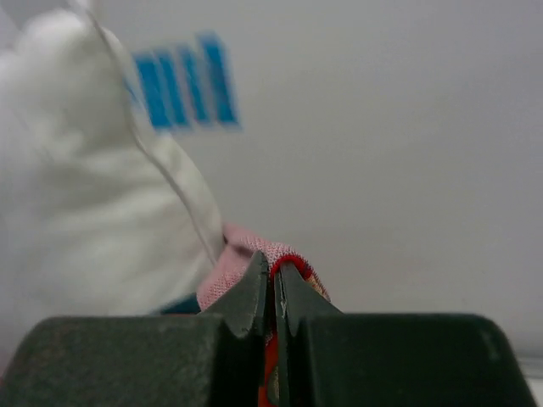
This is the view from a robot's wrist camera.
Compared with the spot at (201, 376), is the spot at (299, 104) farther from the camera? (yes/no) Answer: yes
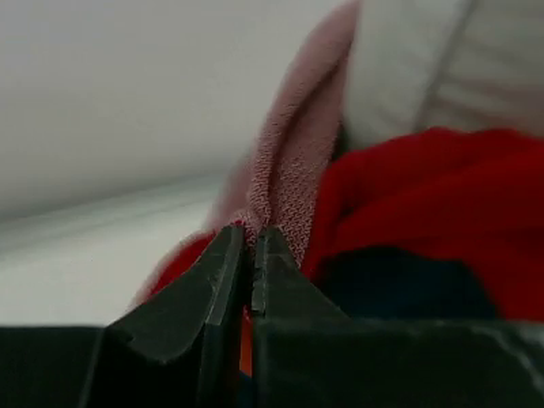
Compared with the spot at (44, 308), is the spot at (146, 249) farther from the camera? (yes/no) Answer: yes
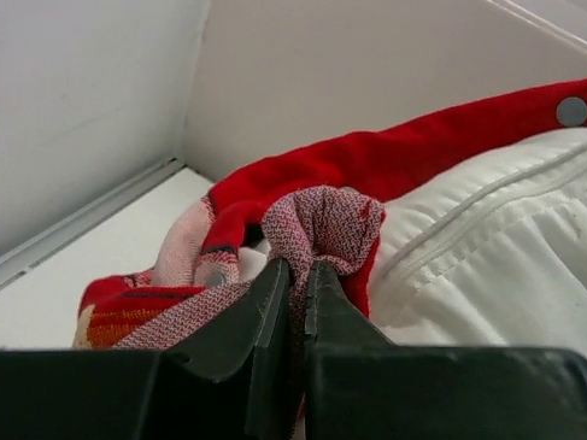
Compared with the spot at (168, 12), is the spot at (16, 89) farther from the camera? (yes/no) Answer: no
